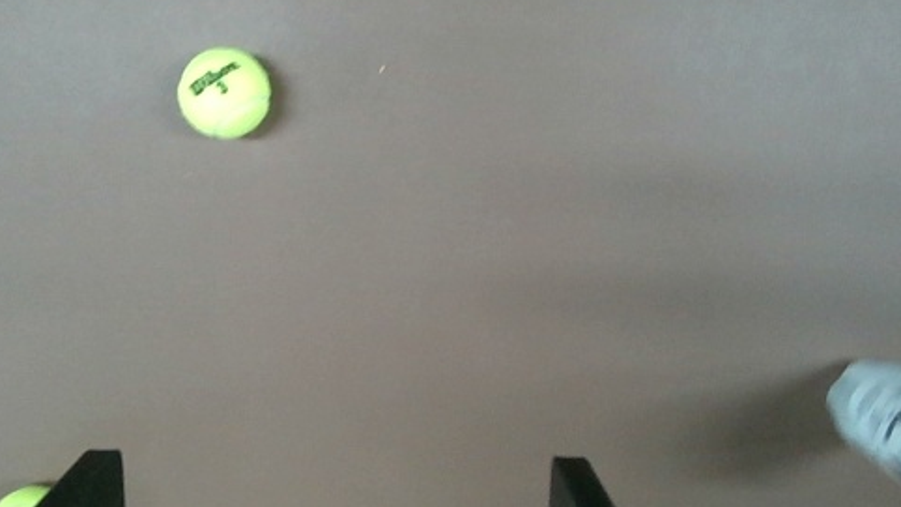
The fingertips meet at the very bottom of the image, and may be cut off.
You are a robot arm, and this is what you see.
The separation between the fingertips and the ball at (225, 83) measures 0.42 meters.
